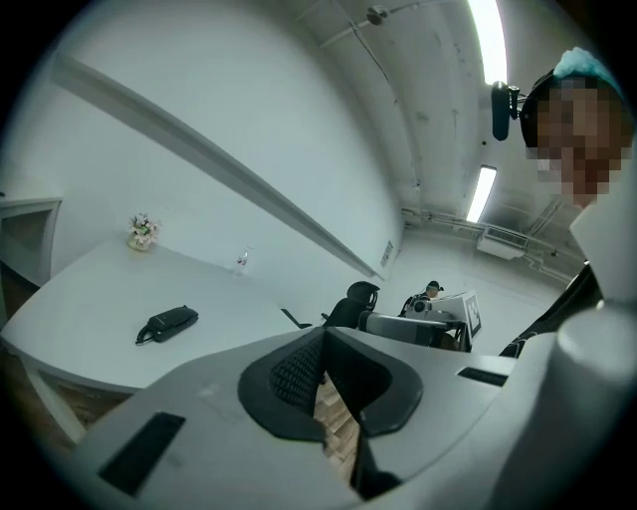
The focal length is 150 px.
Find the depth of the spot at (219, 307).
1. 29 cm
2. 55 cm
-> 2
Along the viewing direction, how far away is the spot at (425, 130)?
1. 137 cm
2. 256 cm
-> 1
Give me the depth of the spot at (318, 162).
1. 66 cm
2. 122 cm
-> 2
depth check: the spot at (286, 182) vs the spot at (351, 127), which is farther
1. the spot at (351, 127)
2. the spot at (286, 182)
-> 1
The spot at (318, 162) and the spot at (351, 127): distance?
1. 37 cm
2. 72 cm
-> 2
